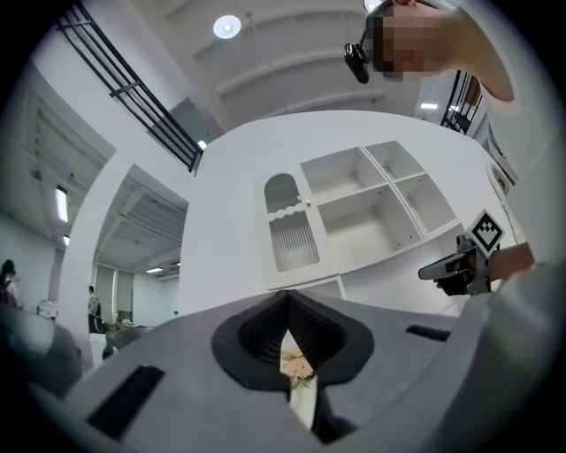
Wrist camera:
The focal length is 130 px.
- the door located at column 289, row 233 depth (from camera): 591 millimetres
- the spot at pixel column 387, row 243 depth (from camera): 660 millimetres
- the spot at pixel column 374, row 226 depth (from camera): 720 millimetres
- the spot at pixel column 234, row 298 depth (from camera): 799 millimetres
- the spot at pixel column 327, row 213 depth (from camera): 702 millimetres
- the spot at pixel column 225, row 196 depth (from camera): 1215 millimetres
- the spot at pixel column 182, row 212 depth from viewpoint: 1582 millimetres
